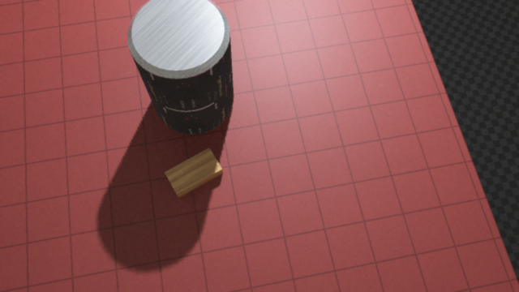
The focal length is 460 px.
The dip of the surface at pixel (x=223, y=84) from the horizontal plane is 90°.
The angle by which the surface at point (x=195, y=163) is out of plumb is 90°.
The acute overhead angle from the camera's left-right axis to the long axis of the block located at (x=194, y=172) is 31°.
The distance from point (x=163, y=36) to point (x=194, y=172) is 122 mm.
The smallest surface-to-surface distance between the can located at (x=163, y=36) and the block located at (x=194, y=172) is 18 mm.
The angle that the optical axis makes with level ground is 69°.
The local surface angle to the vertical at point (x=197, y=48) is 90°.
